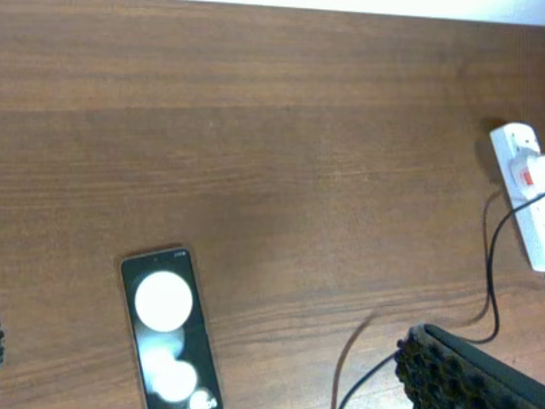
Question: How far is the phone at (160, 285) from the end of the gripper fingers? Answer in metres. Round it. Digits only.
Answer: 0.34

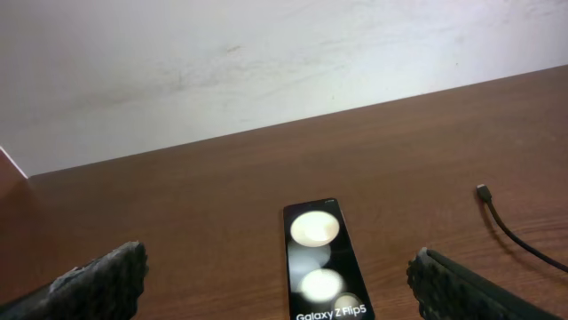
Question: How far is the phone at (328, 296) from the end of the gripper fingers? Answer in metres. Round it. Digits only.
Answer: 0.19

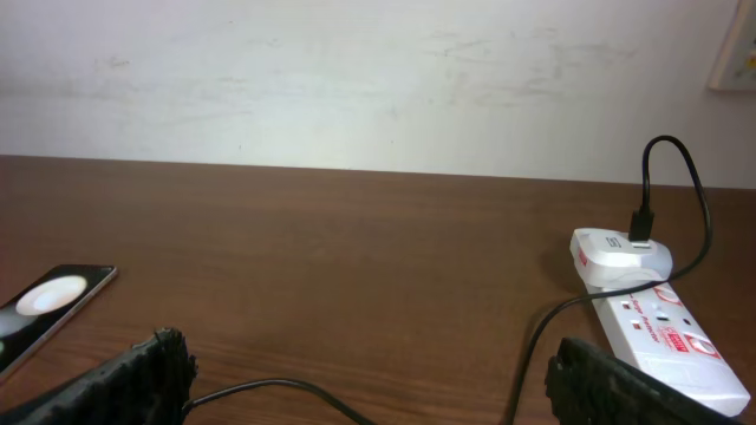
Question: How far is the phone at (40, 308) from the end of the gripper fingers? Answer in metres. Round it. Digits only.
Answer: 0.41

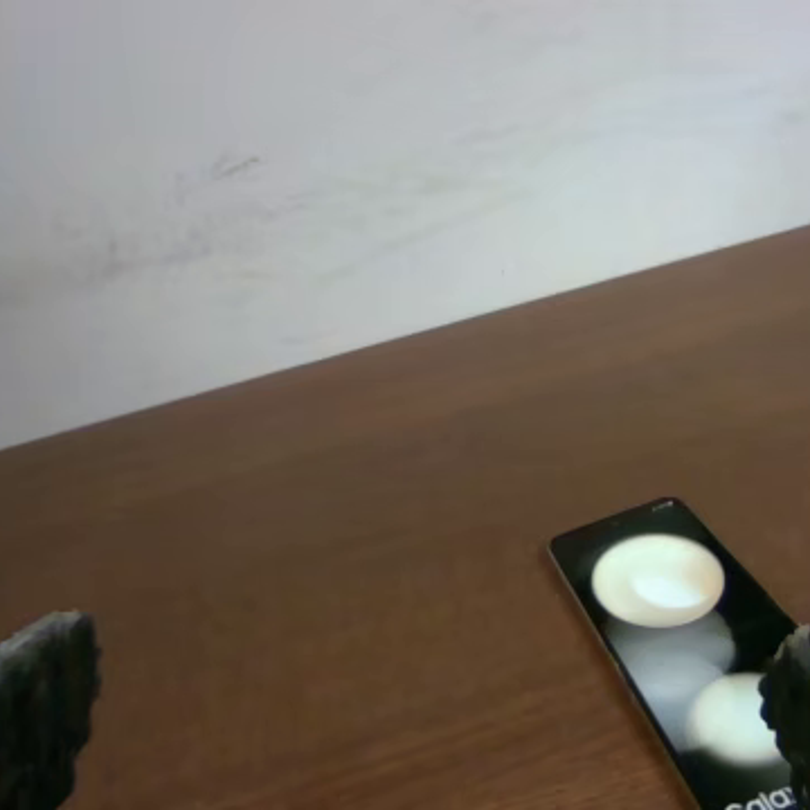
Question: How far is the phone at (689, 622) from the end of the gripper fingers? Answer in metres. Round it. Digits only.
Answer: 0.23

